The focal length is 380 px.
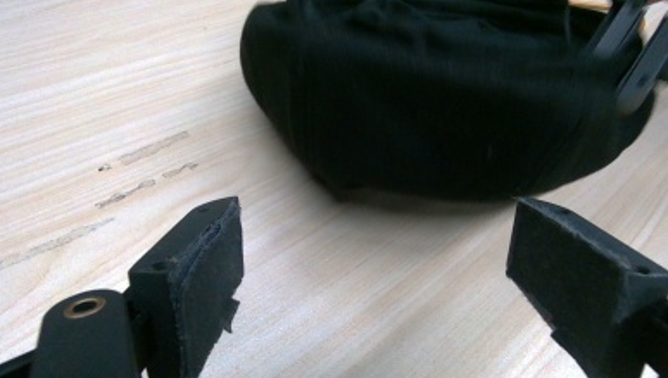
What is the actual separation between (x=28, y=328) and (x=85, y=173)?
0.084 m

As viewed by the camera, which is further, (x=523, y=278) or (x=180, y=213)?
(x=180, y=213)

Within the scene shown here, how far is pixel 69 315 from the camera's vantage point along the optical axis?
6.1 centimetres

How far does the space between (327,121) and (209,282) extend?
97 mm

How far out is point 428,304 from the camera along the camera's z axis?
0.167m

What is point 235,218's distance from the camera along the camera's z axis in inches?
3.62

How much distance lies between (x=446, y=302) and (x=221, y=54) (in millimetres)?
236

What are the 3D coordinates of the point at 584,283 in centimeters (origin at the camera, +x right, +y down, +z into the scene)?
(5.0, 1.9, 7.2)

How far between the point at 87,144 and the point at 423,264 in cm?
19.8

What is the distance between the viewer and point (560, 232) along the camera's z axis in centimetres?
7.9

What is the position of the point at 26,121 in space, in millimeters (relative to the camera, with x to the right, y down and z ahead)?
(-180, -39, 224)

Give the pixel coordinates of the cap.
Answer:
[444, 94]

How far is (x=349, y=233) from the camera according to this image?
0.189 metres

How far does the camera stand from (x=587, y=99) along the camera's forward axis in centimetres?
14.9

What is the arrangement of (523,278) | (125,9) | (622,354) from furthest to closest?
(125,9) → (523,278) → (622,354)

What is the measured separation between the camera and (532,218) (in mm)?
88

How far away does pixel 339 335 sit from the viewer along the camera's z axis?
156mm

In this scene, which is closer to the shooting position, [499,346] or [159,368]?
[159,368]
